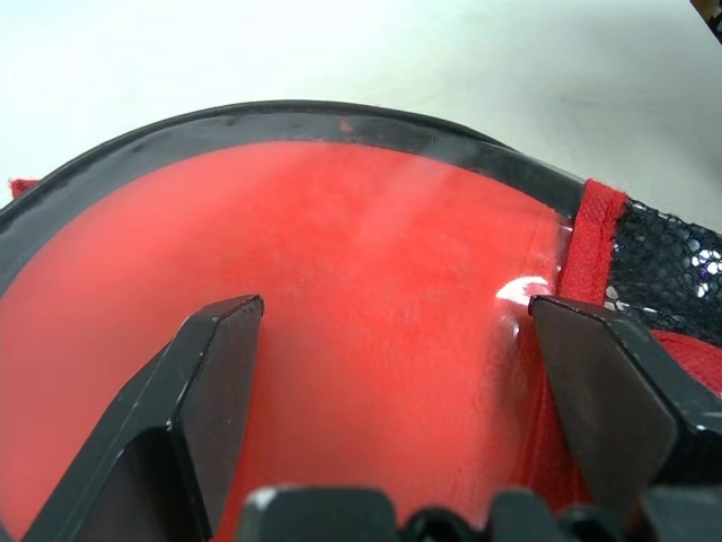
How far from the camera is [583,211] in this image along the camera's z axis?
4.89 inches

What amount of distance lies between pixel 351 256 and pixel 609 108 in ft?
0.559

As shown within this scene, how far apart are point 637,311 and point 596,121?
132 mm

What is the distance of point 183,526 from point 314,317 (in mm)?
58

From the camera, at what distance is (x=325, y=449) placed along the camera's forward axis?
0.312ft

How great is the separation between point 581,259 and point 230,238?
0.317 ft

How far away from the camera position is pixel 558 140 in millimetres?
193

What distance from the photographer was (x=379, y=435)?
97mm

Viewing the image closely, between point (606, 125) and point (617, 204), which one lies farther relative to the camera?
point (606, 125)

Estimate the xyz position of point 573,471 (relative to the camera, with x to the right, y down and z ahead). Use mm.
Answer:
(42, 38, 86)

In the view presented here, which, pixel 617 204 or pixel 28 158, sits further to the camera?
pixel 28 158

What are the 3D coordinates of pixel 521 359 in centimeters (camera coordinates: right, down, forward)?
(3.9, 2.0, 10.5)

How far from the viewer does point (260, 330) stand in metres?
0.112

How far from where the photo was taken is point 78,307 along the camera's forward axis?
11.5 cm

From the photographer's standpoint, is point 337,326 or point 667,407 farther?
point 337,326

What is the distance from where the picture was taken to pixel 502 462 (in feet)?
0.304

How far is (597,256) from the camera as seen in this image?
117 millimetres

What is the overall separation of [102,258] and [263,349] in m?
0.056

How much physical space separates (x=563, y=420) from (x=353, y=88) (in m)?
0.189

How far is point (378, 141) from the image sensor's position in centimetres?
14.9

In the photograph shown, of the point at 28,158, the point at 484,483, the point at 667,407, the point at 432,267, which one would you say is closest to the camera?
the point at 667,407

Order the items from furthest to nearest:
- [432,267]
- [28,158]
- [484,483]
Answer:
[28,158], [432,267], [484,483]

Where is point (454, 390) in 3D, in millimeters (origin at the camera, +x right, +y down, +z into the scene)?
(22, 26, 102)
